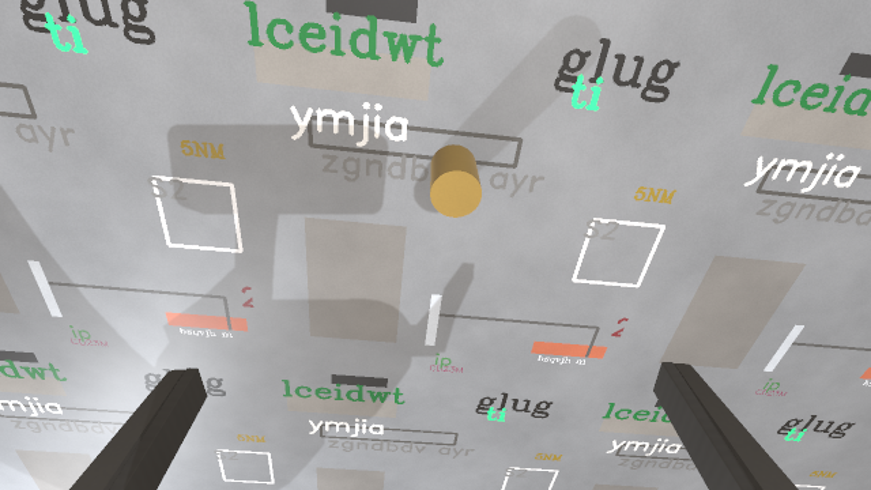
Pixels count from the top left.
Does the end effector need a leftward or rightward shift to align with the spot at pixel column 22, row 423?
left
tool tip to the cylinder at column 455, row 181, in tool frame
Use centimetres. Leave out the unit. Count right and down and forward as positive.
1.0, -0.6, 9.4
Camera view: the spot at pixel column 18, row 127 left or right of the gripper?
left
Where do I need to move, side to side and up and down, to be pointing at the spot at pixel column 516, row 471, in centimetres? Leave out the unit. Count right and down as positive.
6.0, 22.6
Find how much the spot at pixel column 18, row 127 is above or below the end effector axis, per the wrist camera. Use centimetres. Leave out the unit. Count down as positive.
-2.0
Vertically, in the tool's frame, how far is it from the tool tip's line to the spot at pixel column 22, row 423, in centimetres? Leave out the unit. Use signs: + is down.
17.2
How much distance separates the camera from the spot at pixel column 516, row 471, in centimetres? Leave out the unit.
32.3
